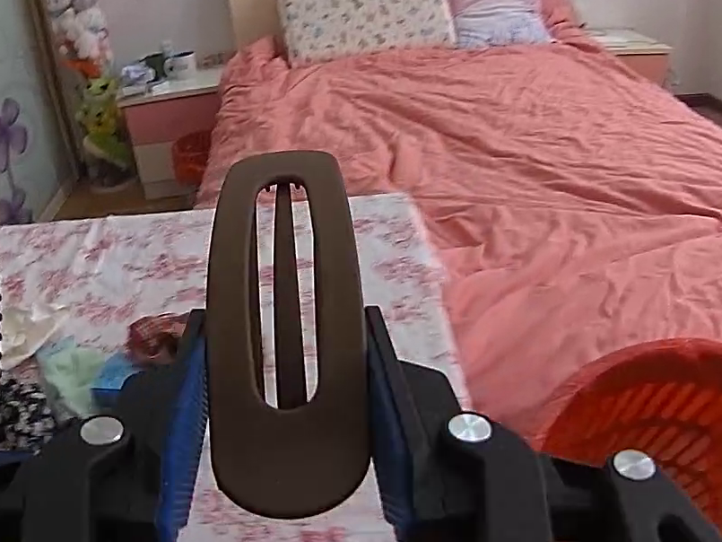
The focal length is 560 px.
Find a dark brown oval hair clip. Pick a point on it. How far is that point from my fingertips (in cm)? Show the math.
Where the fingertips would meet: at (291, 341), depth ≈ 12.9 cm
Dark brown oval hair clip: at (297, 456), depth ≈ 9.6 cm
Ahead = object depth - fingertip depth = 9.6 - 12.9 = -3.3 cm
Right of the fingertips ≈ 0.1 cm
Down from the fingertips ≈ 1.4 cm
Distance = √(ahead² + right² + down²) = √((-3.3)² + 0.1² + 1.4²) = 3.6 cm
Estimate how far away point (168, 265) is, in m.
0.514
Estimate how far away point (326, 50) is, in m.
2.057
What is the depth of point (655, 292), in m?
0.700
